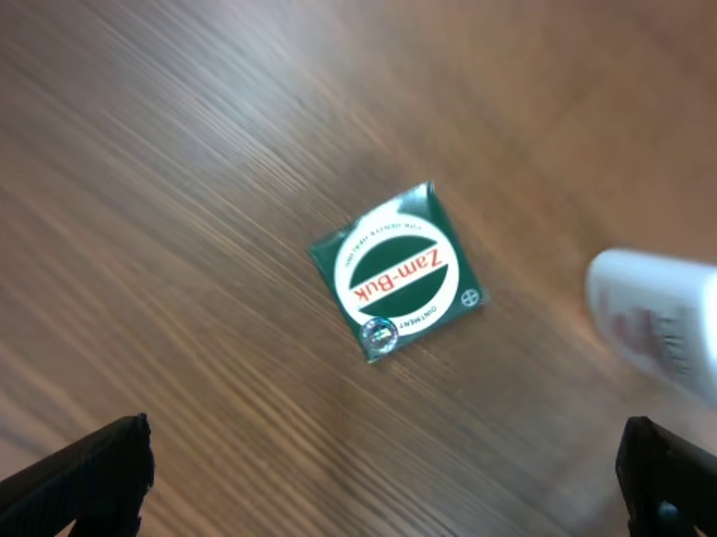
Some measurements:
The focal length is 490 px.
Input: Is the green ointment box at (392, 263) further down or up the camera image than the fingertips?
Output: Up
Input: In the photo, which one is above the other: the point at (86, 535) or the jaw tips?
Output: The jaw tips
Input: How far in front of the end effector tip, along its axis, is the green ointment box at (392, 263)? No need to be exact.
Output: About 13cm
